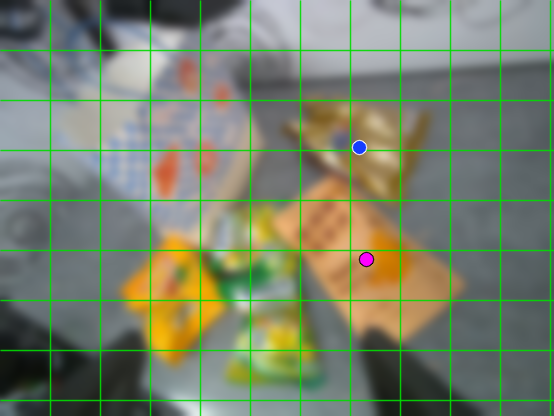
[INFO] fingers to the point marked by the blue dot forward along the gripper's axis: 0.356 m
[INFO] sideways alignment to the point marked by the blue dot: 0.198 m to the right
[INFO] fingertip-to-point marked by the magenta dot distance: 0.304 m
